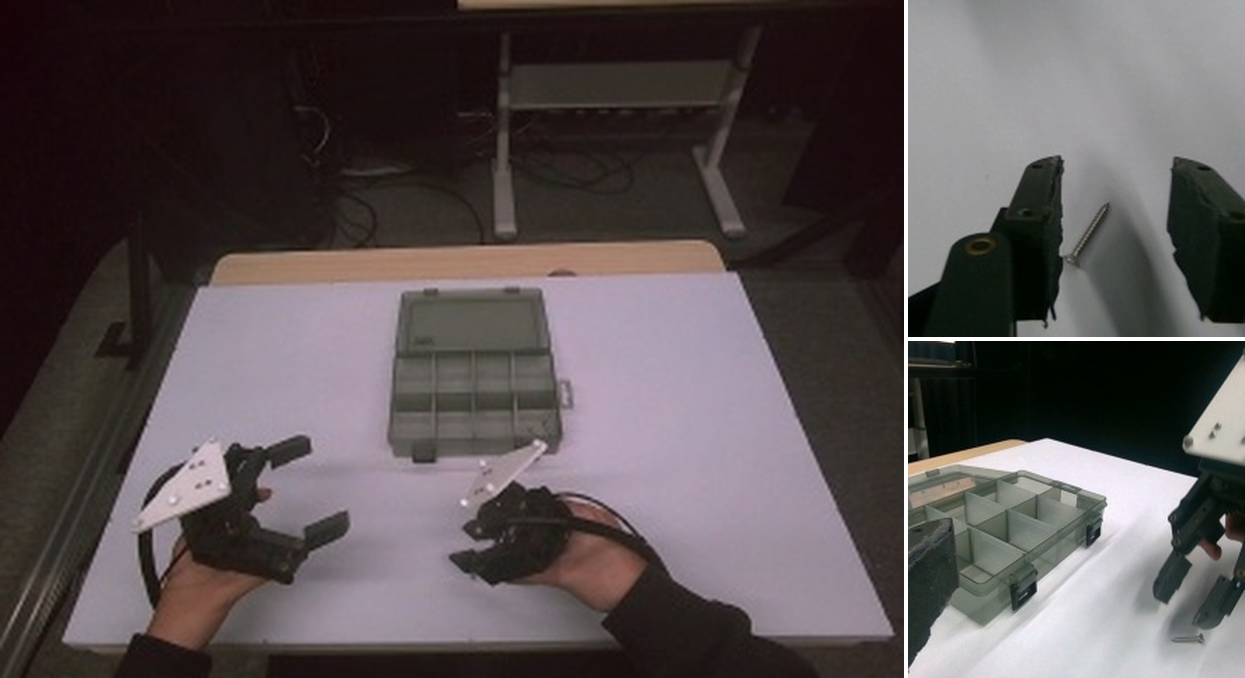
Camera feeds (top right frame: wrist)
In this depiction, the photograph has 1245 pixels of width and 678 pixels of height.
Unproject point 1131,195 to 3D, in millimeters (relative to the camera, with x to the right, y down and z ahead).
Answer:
(19, 9, 130)

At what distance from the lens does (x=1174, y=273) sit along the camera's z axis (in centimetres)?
11.9

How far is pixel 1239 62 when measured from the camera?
0.142m

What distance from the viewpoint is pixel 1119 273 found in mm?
121

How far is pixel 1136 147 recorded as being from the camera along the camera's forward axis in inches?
5.33

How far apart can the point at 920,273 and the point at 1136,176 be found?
0.083 metres

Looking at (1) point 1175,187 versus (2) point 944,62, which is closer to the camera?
(1) point 1175,187

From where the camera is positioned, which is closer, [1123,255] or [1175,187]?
[1175,187]

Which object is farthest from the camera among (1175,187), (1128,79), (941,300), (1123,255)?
(1128,79)

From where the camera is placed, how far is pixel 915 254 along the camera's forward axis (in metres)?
0.132

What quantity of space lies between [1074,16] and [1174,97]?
58mm

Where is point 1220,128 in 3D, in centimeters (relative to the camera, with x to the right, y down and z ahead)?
(5.2, -1.5, 13.4)

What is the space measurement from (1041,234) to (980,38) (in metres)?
0.118

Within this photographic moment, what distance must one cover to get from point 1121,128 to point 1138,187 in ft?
0.078

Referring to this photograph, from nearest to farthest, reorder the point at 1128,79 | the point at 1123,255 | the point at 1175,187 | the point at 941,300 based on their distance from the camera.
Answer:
the point at 941,300
the point at 1175,187
the point at 1123,255
the point at 1128,79

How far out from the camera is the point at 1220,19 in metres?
0.149

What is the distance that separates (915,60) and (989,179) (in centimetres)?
6.8

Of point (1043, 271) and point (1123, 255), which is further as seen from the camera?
point (1123, 255)

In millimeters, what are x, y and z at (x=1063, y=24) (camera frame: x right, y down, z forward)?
(-5, -62, 158)

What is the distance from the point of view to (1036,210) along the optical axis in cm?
7.7

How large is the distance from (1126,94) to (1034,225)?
0.279ft

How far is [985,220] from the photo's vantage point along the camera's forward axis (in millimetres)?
133

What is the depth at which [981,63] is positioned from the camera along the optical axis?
0.156 m
